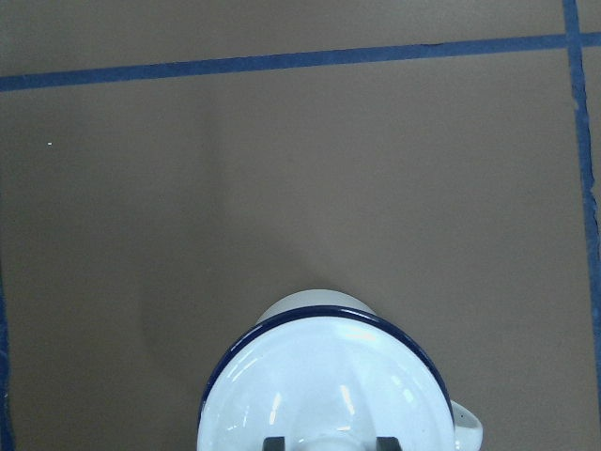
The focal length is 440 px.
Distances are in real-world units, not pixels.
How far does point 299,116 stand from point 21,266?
8.31 inches

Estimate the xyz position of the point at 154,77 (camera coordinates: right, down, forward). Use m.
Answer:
(-0.098, -0.100, 0.292)

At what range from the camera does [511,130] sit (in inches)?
11.48

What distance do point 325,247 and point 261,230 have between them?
1.74 inches

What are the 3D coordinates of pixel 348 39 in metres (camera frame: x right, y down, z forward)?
(0.032, -0.126, 0.292)

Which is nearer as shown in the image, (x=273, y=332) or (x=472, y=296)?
(x=273, y=332)

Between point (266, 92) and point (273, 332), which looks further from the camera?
point (266, 92)

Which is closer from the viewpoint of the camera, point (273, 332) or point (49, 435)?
point (273, 332)

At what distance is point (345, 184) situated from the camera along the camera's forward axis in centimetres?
29.1

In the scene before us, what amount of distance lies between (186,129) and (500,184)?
0.701ft

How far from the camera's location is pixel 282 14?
29.2 cm

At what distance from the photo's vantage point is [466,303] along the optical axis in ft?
0.954

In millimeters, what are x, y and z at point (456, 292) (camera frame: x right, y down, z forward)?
(104, 44, 291)

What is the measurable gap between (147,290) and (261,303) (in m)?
0.076

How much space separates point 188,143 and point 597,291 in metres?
0.292

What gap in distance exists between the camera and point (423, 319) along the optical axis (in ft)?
0.953

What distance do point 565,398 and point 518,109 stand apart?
0.196 m

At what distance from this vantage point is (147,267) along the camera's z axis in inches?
11.44

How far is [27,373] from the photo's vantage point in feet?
0.950

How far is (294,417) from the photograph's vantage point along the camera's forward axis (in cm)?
18.6

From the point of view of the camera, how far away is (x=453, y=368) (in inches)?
11.41
